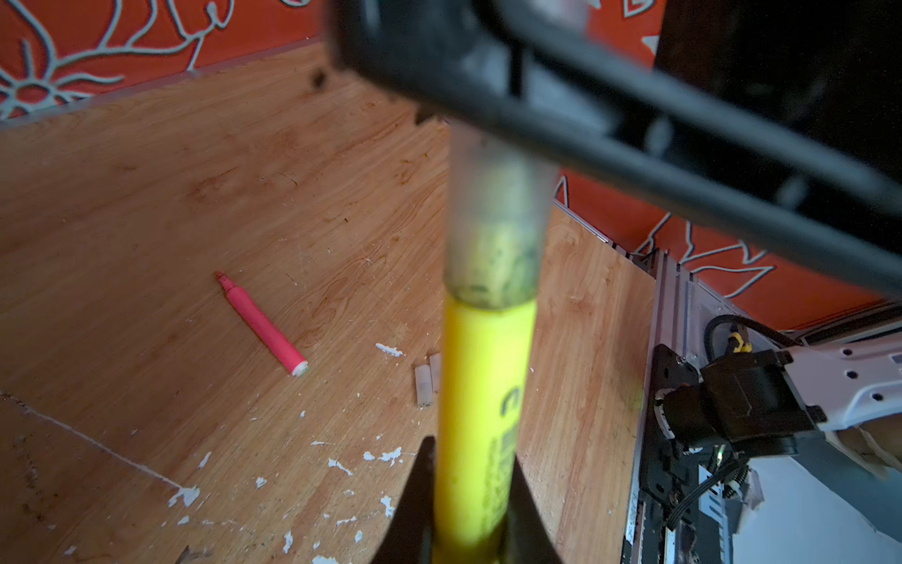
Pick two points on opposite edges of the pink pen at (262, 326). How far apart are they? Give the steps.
True span ≈ 12.5 cm
Opposite edges: (215, 272), (303, 373)
Apparent span = √((303 − 215)² + (373 − 272)²) = 134 px
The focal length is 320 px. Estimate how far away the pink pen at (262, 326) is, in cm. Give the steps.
Depth = focal length × true span ÷ apparent span = 320 × 12.5 ÷ 134 = 29.9 cm
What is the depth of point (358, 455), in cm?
27.3
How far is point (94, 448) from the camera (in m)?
0.221
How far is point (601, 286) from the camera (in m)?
0.492
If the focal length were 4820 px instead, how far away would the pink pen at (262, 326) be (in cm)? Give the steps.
Depth = focal length × true span ÷ apparent span = 4820 × 12.5 ÷ 134 = 449.6 cm
